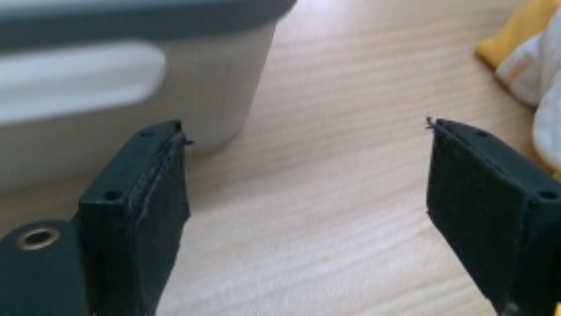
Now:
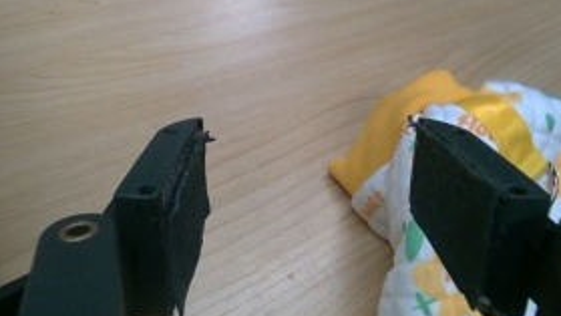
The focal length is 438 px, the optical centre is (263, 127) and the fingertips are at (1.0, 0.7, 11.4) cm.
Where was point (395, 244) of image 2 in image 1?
[552, 76]
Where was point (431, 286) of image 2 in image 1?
out of view
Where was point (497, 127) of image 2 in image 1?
out of view
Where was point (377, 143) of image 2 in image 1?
[527, 22]
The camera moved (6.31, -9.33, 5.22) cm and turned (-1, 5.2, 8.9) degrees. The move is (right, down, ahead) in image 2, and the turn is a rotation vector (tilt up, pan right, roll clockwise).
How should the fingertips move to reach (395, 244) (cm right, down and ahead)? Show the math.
Match in image 1: (552, 76)
Lens distortion: small
With the camera's turn undone = (552, 76) rotated by (1, -5.2, -8.9) degrees = (488, 32)
Shift in y = 32 - 244 = -212 px
Pixels from centre = 32 - 127 = -95 px
Depth = (focal length × move down - pixels from centre × move ahead) / shift = (438 × (-9.33) - (-95) × 5.22) / (-212) = (-4086.54 - (-495.9)) / (-212) = -3590.64 / (-212) = 16.9 cm
Right of the camera = (x - centre x) × depth / focal length = (395 - 263) × 16.9 / 438 = 5.1 cm
Down from the camera = (y - centre y) × depth / focal length = (244 - 127) × 16.9 / 438 = 4.5 cm
Offset = (right, down, depth) - fingertips = (5.1, 4.5, 16.9) - (1.0, 0.7, 11.4) = (4.1, 3.8, 5.5) cm
Between the fingers? no
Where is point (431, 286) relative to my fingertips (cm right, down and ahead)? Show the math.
Match in image 1: out of view, so can't triangulate
Depth by eye ≈ 14.8 cm
Right of the camera = (x - centre x) × depth / focal length = (431 - 263) × 14.8 / 438 = 5.7 cm
Down from the camera = (y - centre y) × depth / focal length = (286 - 127) × 14.8 / 438 = 5.4 cm
Offset = (right, down, depth) - fingertips = (5.7, 5.4, 14.8) - (1.0, 0.7, 11.4) = (4.7, 4.7, 3.4) cm
Between the fingers? no
